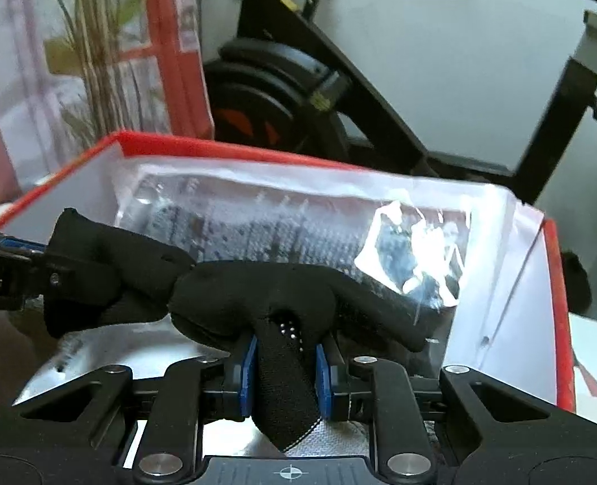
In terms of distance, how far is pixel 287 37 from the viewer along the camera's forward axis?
2.319ft

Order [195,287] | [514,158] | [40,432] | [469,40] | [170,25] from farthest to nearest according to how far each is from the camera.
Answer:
[514,158] > [469,40] > [170,25] > [195,287] > [40,432]

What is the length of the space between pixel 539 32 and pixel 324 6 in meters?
0.498

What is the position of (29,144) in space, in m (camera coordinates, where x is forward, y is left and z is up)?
(0.459, 0.350, 0.128)

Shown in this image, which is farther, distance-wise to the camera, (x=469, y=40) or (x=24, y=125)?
(x=469, y=40)

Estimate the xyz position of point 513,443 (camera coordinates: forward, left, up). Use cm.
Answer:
(6.2, -3.8, -3.6)

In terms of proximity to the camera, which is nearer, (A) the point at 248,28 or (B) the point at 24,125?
(B) the point at 24,125

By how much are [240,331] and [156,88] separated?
580 mm

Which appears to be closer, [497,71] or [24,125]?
[24,125]

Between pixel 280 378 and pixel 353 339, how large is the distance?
0.134 ft

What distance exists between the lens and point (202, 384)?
0.094 metres

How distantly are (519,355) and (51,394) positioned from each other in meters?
0.182

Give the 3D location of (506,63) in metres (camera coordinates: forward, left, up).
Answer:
(0.771, -0.451, 0.384)

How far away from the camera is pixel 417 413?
0.252ft

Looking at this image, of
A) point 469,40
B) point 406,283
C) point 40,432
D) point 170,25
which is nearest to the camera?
point 40,432

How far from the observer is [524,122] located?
2.683ft

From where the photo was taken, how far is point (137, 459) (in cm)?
6.1

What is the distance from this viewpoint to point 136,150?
287 mm

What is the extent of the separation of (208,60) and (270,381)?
816 mm

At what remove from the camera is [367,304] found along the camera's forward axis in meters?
0.165

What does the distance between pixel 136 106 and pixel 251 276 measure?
54.2cm

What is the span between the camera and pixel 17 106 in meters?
0.424

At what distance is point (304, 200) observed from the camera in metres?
0.236
